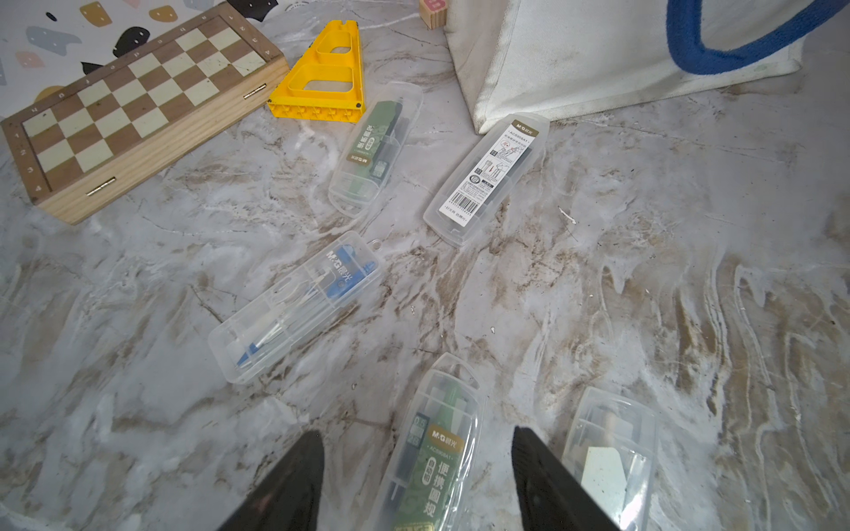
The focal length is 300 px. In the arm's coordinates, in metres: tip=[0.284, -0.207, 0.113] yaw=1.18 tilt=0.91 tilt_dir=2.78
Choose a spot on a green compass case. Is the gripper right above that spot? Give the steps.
Green compass case: at (437, 464)
Where the gripper would land: (426, 436)
Gap right in the picture ≈ 0.006 m
Gap up in the picture ≈ -0.014 m
Picture right, in the arm's axes = (cos(yaw), sin(yaw)) = (cos(1.18), sin(1.18)) = (0.381, 0.925)
Picture up, in the arm's axes = (-sin(yaw), cos(yaw)) = (-0.925, 0.381)
Move = gap right · picture right + gap up · picture up = 0.006 · (0.381, 0.925) + (-0.014) · (-0.925, 0.381) = (0.015, 0.000) m
Goal = tip + move = (0.284, -0.207) + (0.015, 0.000) = (0.299, -0.207) m
Length of the move = √(0.015² + 0.000²) = 0.015 m
Lined up (within 0.02 m)? 0.015 < 0.02, so yes
